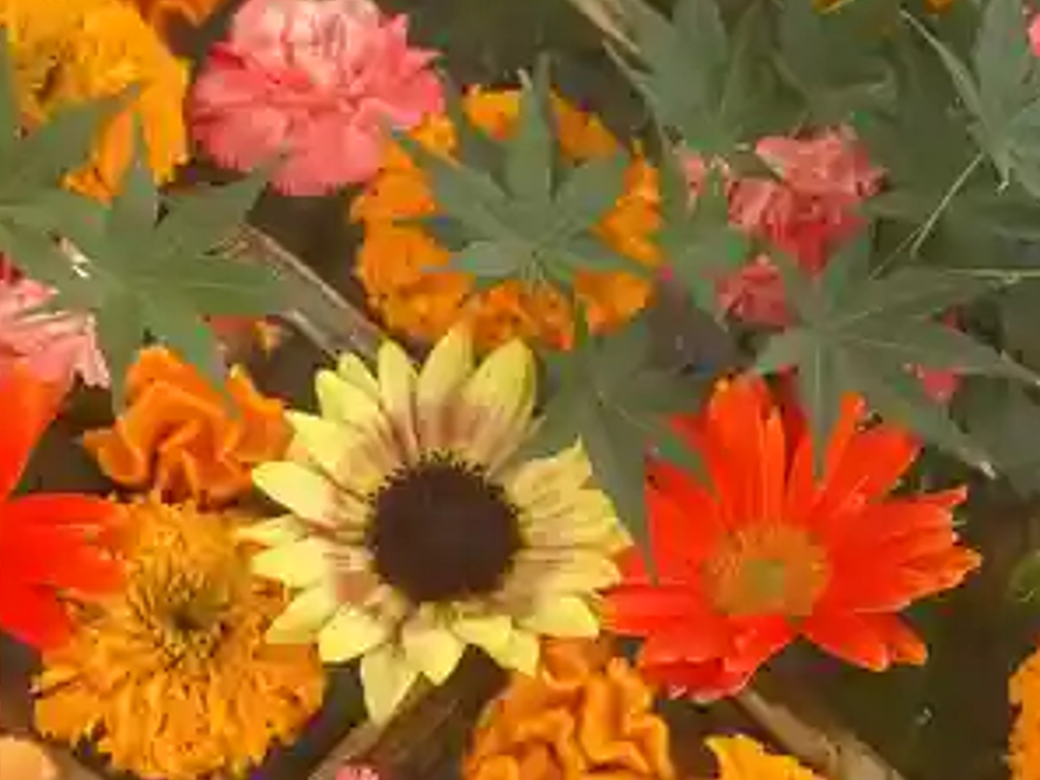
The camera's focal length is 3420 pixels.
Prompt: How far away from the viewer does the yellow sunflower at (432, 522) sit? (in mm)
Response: It's about 701 mm away.

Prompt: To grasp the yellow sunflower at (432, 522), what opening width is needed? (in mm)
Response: I'd say 77 mm.

